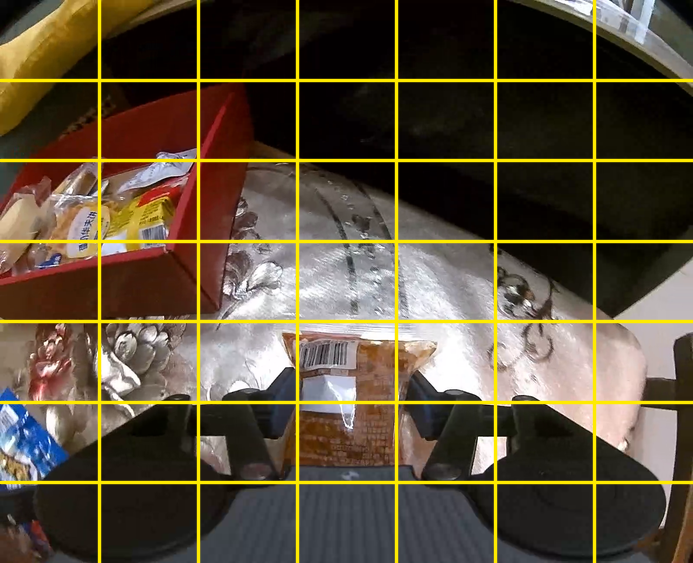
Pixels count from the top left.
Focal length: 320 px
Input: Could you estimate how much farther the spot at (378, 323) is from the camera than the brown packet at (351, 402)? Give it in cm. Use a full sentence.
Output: The depth of the spot at (378, 323) exceeds that of the brown packet at (351, 402) by 6.7 cm.
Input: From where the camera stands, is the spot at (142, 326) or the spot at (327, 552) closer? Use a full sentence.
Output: Comparing the spot at (142, 326) with the spot at (327, 552), the nearer to the camera is the spot at (327, 552).
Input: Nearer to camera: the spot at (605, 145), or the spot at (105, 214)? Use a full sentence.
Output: Comparing how far the spot at (605, 145) and the spot at (105, 214) are from the camera, the nearer is the spot at (605, 145).
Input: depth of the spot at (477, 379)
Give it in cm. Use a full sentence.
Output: The distance from the camera to the spot at (477, 379) is 17.2 cm.
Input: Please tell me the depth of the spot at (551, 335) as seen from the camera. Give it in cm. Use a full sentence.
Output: The depth at the spot at (551, 335) is 18.1 cm.
